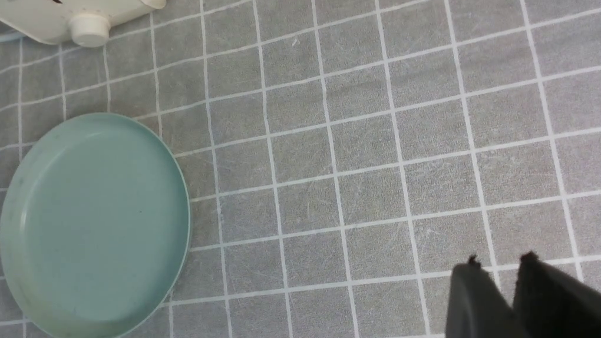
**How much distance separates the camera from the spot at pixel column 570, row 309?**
around 9.1 centimetres

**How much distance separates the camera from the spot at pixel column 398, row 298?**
around 37.2 centimetres

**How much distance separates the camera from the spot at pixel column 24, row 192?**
around 47.4 centimetres

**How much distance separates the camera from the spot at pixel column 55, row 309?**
around 45.2 centimetres

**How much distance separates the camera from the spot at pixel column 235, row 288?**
around 41.3 centimetres

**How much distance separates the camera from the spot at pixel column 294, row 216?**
around 40.6 centimetres

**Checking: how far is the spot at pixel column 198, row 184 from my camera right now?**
around 43.8 centimetres

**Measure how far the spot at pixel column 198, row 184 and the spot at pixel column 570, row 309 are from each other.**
around 37.1 centimetres

